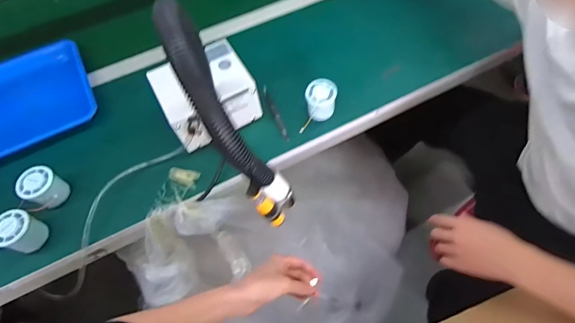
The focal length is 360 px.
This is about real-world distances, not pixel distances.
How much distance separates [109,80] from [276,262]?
60.5 centimetres

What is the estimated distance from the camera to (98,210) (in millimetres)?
631

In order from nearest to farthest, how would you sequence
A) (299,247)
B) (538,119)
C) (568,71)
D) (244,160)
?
1. (244,160)
2. (568,71)
3. (538,119)
4. (299,247)

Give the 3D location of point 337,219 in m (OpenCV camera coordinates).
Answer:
(0.130, 0.146, 0.909)

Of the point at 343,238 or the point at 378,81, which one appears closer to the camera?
the point at 378,81

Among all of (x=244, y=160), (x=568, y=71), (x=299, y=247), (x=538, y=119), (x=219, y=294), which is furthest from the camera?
(x=299, y=247)

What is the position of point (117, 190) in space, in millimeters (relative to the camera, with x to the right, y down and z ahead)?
(-296, 49, 644)

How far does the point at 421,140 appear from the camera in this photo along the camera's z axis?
1.131m

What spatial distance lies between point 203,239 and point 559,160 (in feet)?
2.292

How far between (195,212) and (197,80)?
14.54 inches

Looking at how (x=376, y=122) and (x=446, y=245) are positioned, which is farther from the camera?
(x=376, y=122)

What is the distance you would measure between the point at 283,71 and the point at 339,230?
425 mm

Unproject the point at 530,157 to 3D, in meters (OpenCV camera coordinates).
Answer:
(0.498, -0.008, 0.701)

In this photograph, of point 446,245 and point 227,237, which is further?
point 227,237

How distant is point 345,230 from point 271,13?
57.4 centimetres

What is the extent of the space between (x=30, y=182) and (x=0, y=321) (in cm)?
86.1

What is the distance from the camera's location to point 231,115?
64.8cm

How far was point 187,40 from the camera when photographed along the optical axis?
334 mm

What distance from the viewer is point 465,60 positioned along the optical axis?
2.357 feet

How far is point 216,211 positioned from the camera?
68.7cm

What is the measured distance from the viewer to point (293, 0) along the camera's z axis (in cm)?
87.7

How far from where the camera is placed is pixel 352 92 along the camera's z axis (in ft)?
2.362

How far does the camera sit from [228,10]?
0.994 metres
